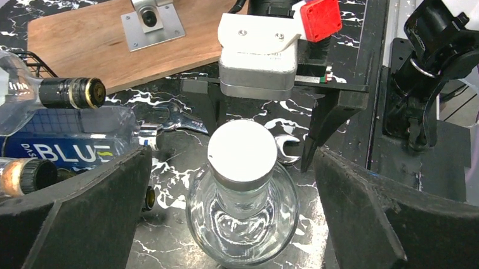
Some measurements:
In a NumPy image array indexed as img[row, col] with row 0 at the top, is the row index of the white cap at <242, 148> larger than that of the metal bracket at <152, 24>?
=> yes
The metal bracket gets reached by a sideways scan starting at the image centre if the scan goes which way, left or right?
=> left
If the metal bracket were pushed sideways until it fit snugly against the white cap at <242, 148>, which way would it travel in the photo, left or right?
=> right
If the picture were mirrored top-to-bottom, would the white cap at <242, 148> then sit nearer the bottom edge than the metal bracket?
=> no
Of the metal bracket and the white cap at <242, 148>, is the metal bracket the one that isn't nearer the camera?
=> yes
